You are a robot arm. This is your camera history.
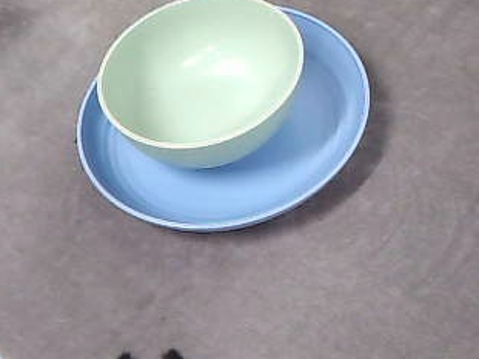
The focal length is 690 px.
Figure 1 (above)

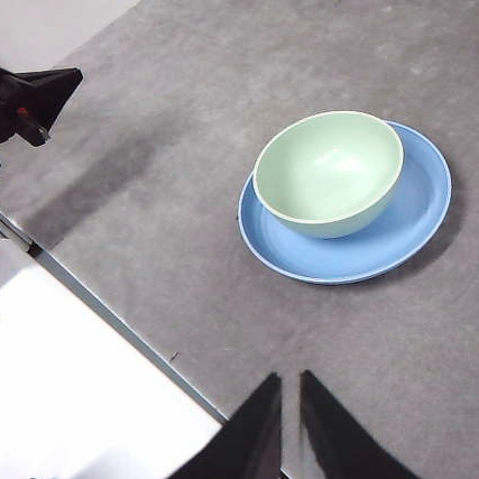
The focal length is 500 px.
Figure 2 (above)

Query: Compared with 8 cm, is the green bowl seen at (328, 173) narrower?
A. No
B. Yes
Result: A. No
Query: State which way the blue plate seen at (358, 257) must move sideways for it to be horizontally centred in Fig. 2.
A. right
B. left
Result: B. left
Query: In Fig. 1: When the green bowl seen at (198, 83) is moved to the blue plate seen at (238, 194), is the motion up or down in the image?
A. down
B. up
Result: A. down
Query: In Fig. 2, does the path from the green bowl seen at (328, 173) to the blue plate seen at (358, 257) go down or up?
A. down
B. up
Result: A. down
